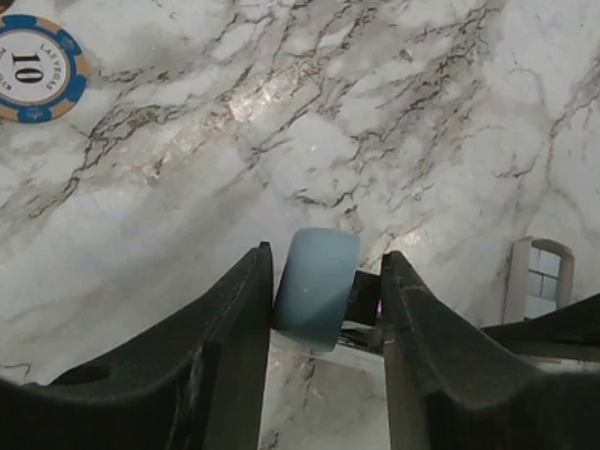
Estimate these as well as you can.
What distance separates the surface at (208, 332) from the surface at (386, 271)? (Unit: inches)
2.1 inches

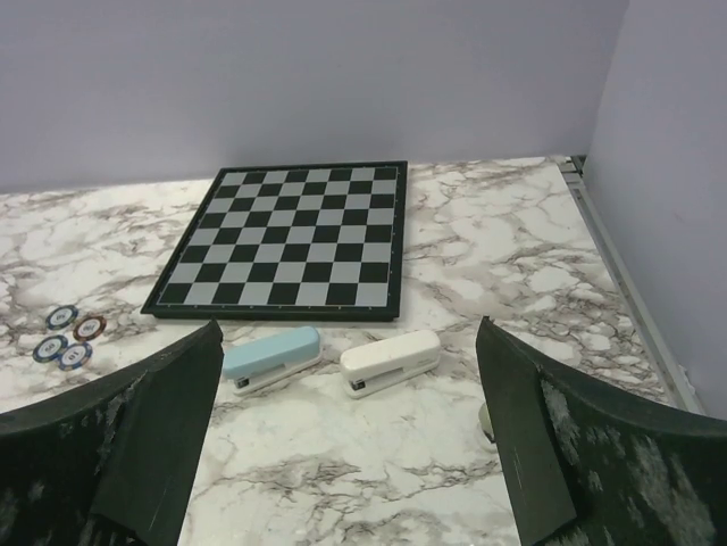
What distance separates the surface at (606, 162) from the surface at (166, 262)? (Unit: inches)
26.0 inches

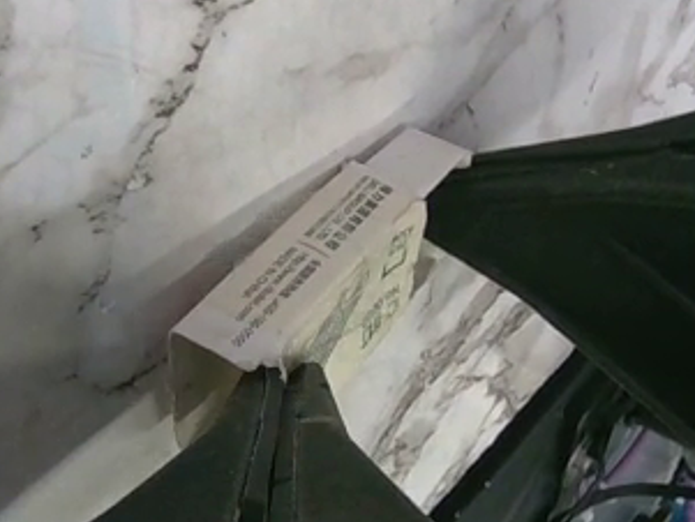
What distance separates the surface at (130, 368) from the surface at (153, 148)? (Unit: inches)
1.5 inches

